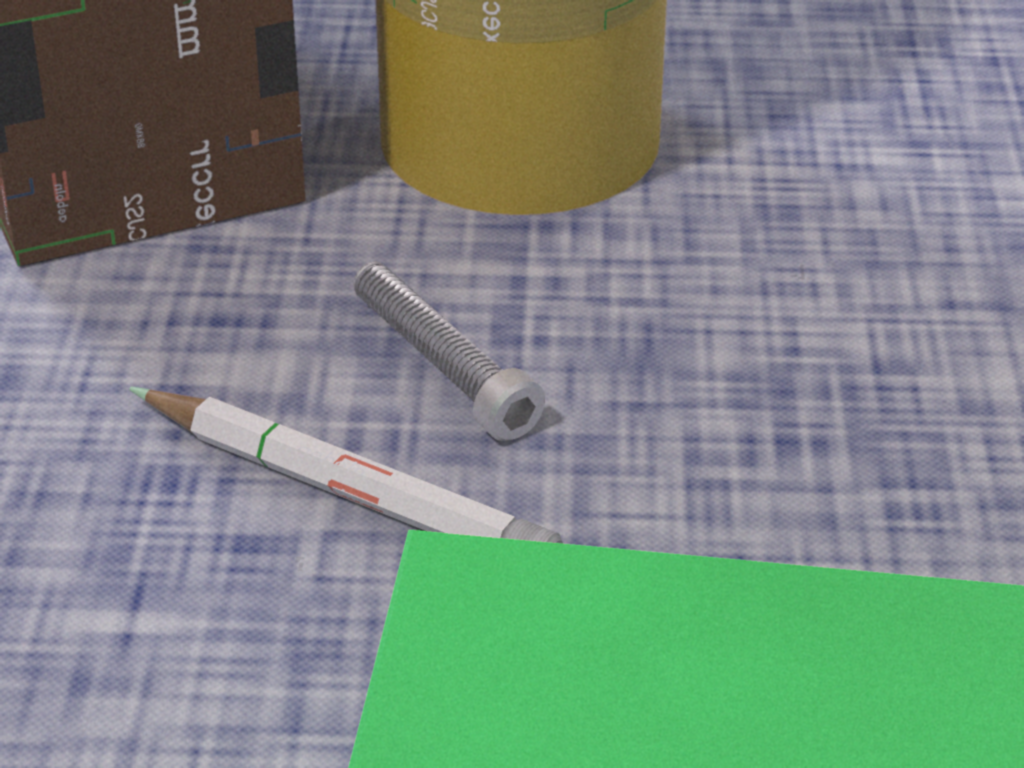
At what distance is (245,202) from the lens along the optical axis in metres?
0.453

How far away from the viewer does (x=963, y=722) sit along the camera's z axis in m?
0.264

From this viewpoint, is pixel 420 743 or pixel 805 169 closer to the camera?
pixel 420 743

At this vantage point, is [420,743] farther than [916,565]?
No

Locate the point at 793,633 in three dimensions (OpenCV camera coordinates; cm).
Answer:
(3.5, 3.1, 27.6)

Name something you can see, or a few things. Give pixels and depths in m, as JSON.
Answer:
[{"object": "bolt", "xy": [454, 355], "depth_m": 0.404}]

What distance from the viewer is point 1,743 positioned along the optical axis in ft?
1.120

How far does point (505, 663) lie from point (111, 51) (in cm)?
19.3

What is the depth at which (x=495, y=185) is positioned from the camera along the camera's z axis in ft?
1.486

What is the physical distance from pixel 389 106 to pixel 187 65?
1.91 inches

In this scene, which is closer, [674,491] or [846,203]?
[674,491]

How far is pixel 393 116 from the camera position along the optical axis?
0.460 m

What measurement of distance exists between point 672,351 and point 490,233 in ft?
0.172

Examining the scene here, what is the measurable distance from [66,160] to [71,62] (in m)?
0.021

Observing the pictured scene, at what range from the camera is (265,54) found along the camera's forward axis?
435 mm

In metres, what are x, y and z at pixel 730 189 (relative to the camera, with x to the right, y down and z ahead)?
(0.045, -0.040, 0.465)

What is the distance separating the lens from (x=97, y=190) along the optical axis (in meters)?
0.438

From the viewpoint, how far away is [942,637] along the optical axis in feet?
0.903
